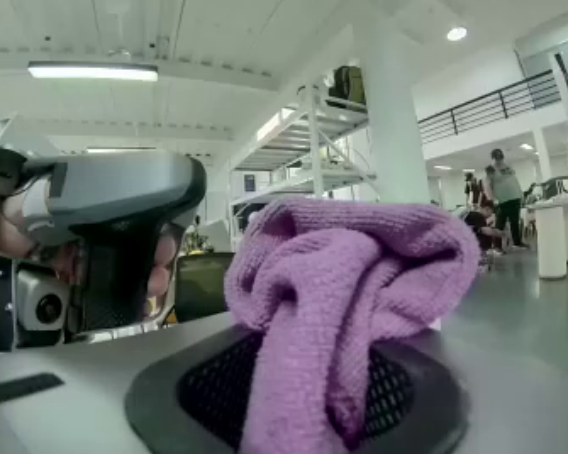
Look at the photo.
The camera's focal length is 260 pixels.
> depth of pixel (523, 292)
around 1.70 metres
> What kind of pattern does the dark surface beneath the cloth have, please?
A mesh-like grid pattern
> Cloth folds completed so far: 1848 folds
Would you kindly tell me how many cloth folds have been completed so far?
So far, 1848 folds have been completed.
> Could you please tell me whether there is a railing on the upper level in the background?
Yes, there is.
> how far between the strip light seen at (94, 73) and pixel (222, 126)
around 2.63 metres
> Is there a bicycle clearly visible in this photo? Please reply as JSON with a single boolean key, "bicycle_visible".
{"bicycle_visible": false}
> Please tell me the depth of the strip light seen at (94, 73) as seen from the camera.
around 1.64 metres
> Quick one: depth of pixel (462, 39)?
around 4.47 metres
